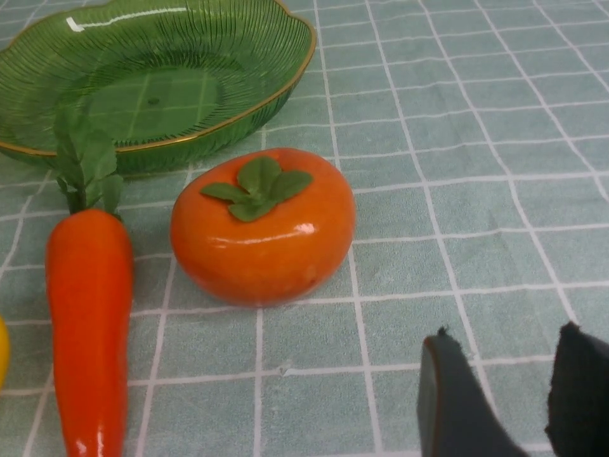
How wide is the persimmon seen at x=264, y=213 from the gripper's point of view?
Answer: 3.4 inches
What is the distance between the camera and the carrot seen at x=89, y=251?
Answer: 10.6 inches
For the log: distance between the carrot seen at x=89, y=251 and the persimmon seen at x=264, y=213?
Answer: 3.4 inches
